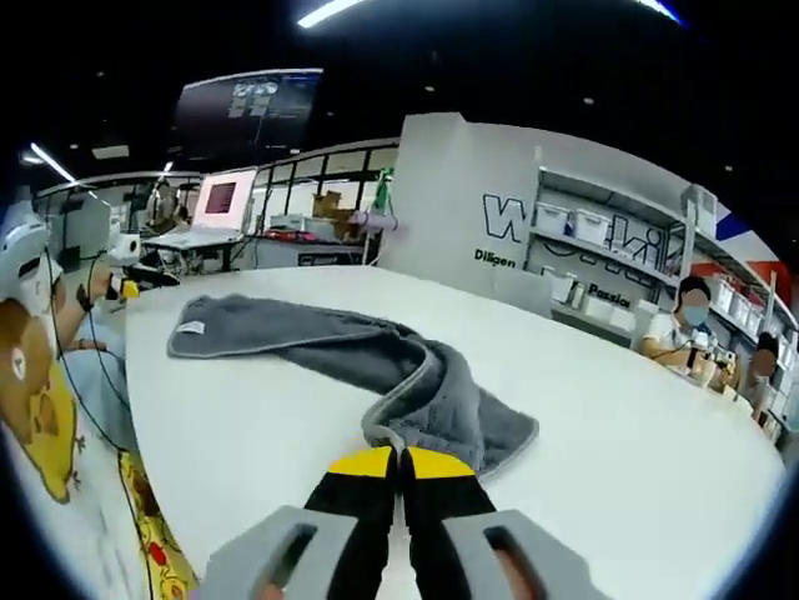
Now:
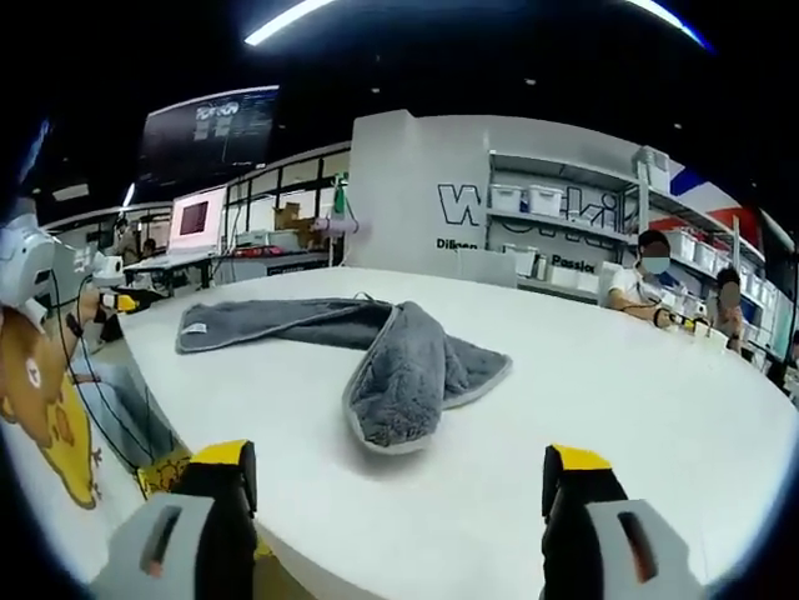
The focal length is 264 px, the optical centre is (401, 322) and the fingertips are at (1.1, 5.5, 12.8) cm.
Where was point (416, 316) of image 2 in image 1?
[453, 368]
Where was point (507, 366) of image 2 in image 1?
[533, 436]
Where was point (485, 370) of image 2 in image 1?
[506, 440]
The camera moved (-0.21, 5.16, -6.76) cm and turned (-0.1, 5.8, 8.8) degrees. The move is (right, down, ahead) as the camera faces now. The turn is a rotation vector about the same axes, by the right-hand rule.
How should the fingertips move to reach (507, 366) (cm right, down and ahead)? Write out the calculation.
Same point in image 1: (533, 436)
Lens distortion: too large to triangulate
Estimated depth ≈ 34.3 cm
Right of the camera ≈ 14.8 cm
Down from the camera ≈ 6.2 cm
From the fingertips = (right, down, depth) - fingertips = (14.8, 6.2, 34.3) - (1.1, 5.5, 12.8) = (13.7, 0.7, 21.5) cm
Between the fingers? no
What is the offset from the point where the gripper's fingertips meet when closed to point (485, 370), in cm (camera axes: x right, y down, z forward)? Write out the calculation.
Same point in image 1: (506, 440)
Lens distortion: too large to triangulate
Estimated depth ≈ 33.1 cm
Right of the camera ≈ 11.0 cm
Down from the camera ≈ 6.3 cm
From the fingertips = (right, down, depth) - fingertips = (11.0, 6.3, 33.1) - (1.1, 5.5, 12.8) = (9.9, 0.8, 20.3) cm
Between the fingers? no
